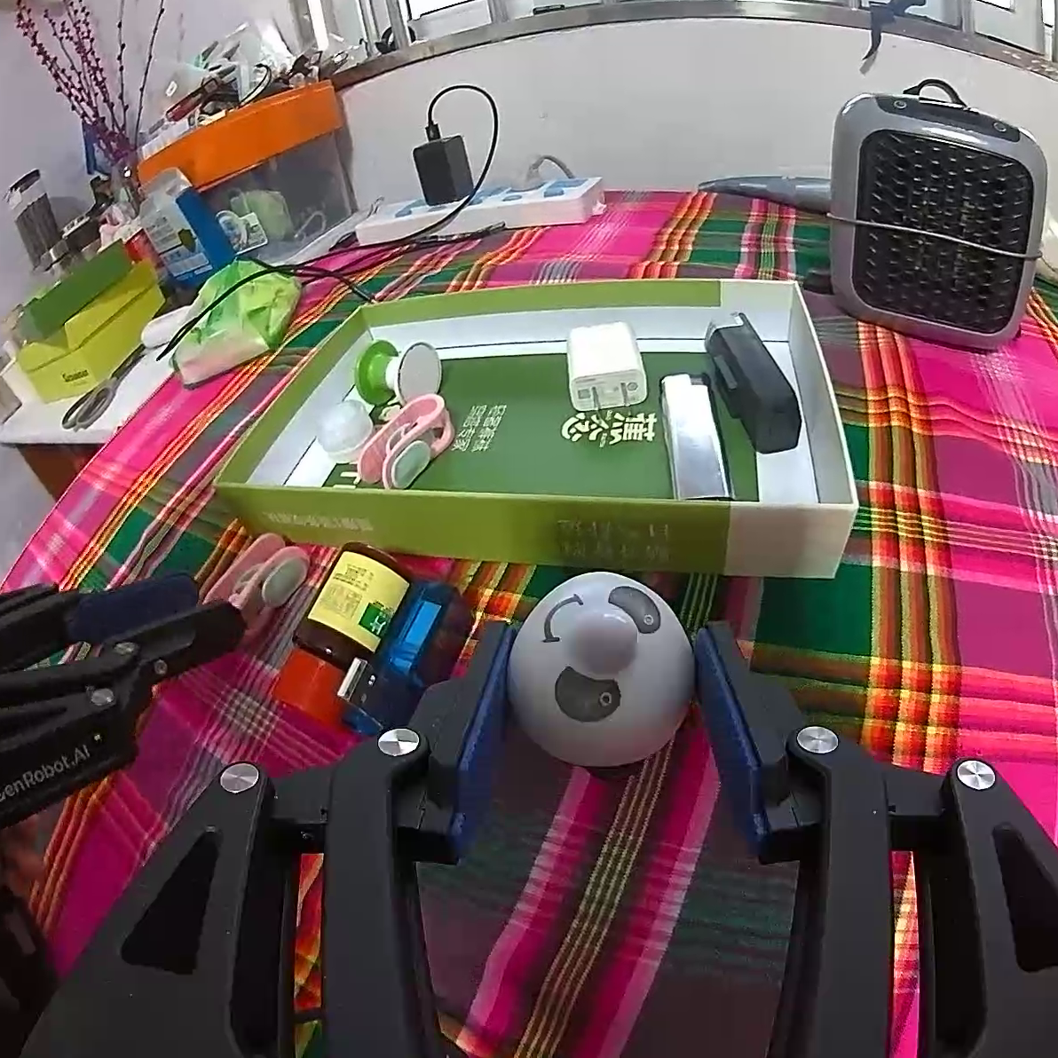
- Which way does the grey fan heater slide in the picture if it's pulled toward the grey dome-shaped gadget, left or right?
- Left
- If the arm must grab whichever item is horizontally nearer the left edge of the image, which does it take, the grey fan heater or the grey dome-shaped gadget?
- The grey dome-shaped gadget
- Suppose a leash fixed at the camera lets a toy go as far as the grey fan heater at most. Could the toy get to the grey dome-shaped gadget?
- Yes
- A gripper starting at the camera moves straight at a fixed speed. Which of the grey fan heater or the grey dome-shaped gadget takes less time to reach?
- The grey dome-shaped gadget
